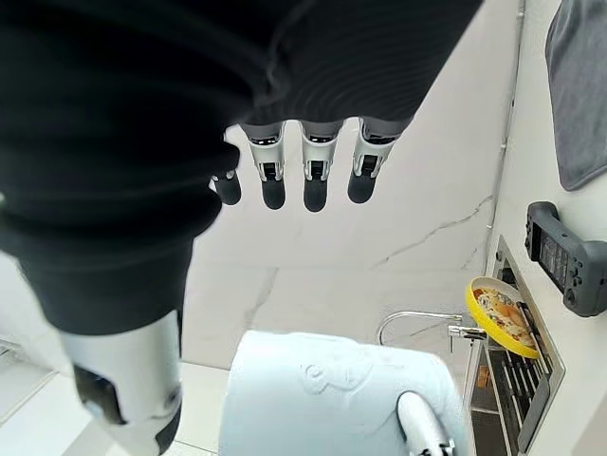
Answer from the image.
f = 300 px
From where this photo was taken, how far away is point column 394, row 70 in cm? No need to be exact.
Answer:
7 cm or so.
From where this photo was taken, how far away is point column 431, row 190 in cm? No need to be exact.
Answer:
76 cm or so.
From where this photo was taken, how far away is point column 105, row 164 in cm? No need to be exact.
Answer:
5 cm or so.
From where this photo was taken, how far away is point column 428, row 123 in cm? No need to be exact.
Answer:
69 cm or so.
